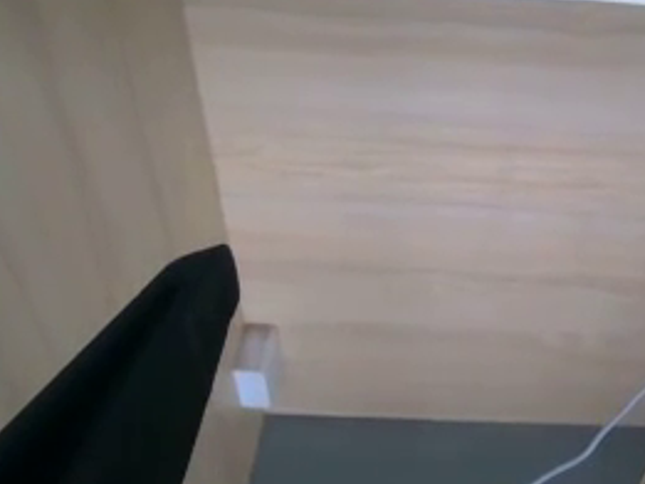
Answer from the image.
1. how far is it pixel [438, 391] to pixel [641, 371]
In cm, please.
28.8 cm
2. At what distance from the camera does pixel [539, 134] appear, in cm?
85.1 cm
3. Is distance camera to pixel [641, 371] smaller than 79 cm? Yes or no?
no
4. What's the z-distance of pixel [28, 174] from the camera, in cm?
52.8 cm
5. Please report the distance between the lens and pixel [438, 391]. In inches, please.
45.1 in
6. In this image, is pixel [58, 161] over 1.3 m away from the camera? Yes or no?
no
